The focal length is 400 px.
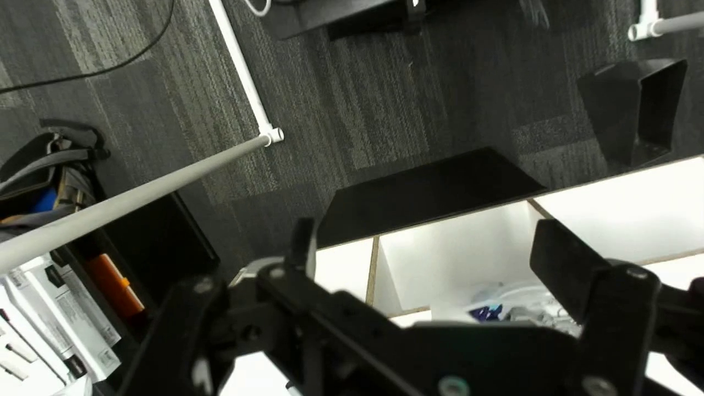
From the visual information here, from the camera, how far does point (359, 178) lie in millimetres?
1286

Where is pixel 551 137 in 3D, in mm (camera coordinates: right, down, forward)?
(581, -184, 1187)

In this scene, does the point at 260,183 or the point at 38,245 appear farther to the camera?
the point at 260,183

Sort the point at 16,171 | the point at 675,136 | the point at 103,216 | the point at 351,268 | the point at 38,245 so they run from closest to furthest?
1. the point at 38,245
2. the point at 103,216
3. the point at 351,268
4. the point at 675,136
5. the point at 16,171

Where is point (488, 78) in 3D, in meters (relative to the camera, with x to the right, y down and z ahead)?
(0.386, -0.349, 1.156)

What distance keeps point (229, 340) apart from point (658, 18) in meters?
1.330

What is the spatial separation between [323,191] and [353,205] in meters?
0.260

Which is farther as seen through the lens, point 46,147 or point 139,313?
point 46,147

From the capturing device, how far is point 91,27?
1.225m

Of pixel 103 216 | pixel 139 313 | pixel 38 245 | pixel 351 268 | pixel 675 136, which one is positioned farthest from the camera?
pixel 675 136

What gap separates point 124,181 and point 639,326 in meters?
1.548

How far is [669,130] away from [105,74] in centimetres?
160.4

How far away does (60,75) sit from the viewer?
4.210 ft

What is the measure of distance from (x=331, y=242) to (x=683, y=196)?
0.663m

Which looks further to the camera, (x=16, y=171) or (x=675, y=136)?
(x=16, y=171)

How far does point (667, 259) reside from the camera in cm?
46.5

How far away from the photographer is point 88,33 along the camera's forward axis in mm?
1232

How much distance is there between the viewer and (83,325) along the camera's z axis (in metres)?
0.870

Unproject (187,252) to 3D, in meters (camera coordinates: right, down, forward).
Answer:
(-0.541, 0.172, 1.315)

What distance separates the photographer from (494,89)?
1163mm

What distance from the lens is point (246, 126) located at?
1272 millimetres

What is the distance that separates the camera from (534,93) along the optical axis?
1.154 meters

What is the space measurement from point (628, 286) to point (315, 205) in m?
1.241
